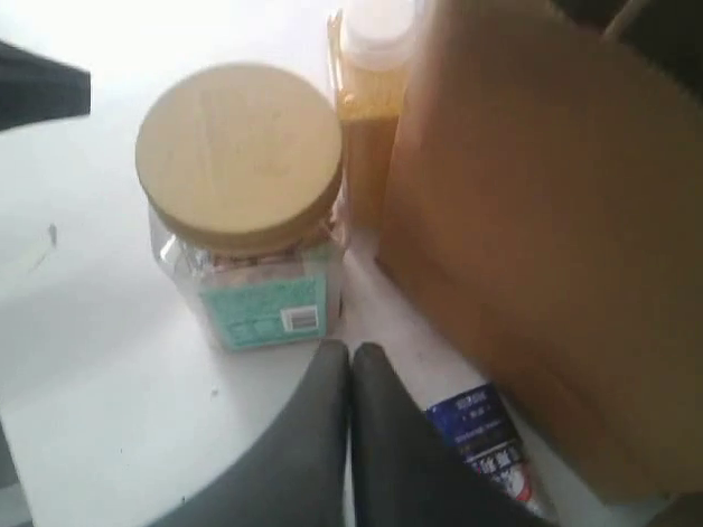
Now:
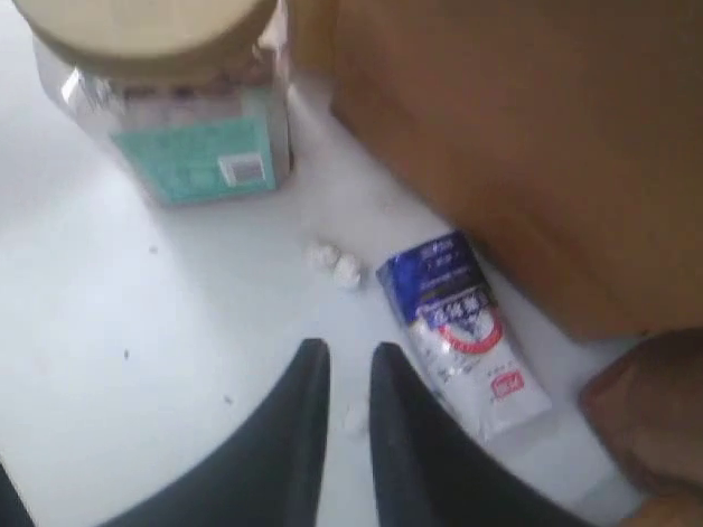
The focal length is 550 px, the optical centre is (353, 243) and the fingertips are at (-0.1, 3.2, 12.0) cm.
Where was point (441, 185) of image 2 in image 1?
[474, 339]
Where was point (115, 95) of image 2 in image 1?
[209, 261]
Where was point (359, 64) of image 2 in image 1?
[407, 230]
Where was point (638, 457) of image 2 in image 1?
out of view
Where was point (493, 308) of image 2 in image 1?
[524, 465]
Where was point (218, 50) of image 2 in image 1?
[293, 226]
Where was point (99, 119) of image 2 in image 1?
[193, 279]
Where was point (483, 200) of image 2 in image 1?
[511, 357]
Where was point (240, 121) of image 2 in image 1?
[303, 280]
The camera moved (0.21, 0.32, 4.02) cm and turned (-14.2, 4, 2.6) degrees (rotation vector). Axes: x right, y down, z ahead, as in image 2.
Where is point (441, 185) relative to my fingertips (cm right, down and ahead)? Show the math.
Same point in image 1: (474, 339)
Lens distortion: small, but the shift is too small to rely on once the turn is undone
Depth ~ 30.1 cm
Right of the camera = (x - centre x) * depth / focal length = (441 - 353) * 30.1 / 550 = 4.8 cm
Down from the camera = (y - centre y) * depth / focal length = (185 - 243) * 30.1 / 550 = -3.2 cm
Offset = (right, down, depth) - fingertips = (4.8, -3.2, 30.1) - (-0.1, 3.2, 12.0) = (4.9, -6.4, 18.1) cm
Between the fingers? no
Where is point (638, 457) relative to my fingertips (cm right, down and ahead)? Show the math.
Same point in image 1: out of view, so can't triangulate
Depth ~ 28.0 cm
Right of the camera ~ 14.3 cm
Down from the camera ~ 10.8 cm
Offset = (right, down, depth) - fingertips = (14.3, 10.8, 28.0) - (-0.1, 3.2, 12.0) = (14.4, 7.6, 16.0) cm
Between the fingers? no
